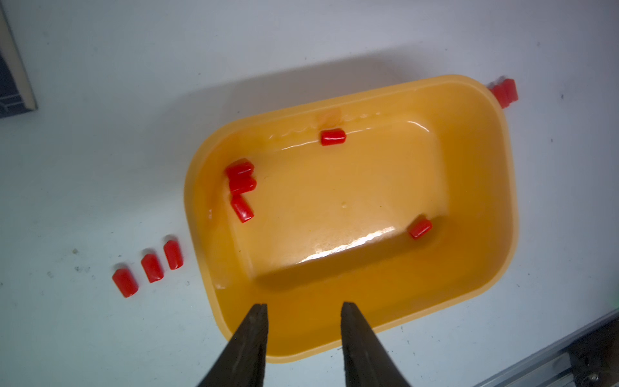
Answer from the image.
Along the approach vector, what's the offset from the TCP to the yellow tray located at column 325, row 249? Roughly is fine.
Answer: 11 centimeters
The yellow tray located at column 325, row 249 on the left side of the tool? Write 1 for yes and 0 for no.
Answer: 0
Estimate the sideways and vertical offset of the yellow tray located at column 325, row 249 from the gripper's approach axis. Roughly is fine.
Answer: right 2 centimeters; down 6 centimeters
